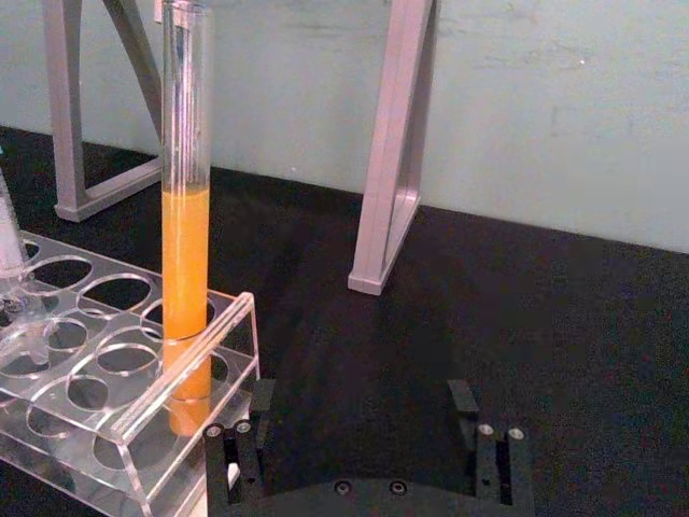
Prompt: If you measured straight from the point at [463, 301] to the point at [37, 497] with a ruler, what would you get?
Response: 27.2 centimetres or so.

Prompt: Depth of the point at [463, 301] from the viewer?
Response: Maybe 31.7 centimetres.

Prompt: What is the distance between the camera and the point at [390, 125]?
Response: Depth: 27.8 centimetres.

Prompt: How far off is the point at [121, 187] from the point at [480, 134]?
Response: I'd say 36.0 centimetres.

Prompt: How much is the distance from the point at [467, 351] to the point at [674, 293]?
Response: That's roughly 20.4 centimetres.

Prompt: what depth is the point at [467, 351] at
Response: 27.3 centimetres from the camera.

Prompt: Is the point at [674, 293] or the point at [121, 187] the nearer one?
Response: The point at [674, 293].

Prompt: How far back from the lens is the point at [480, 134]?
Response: Roughly 40.7 centimetres.

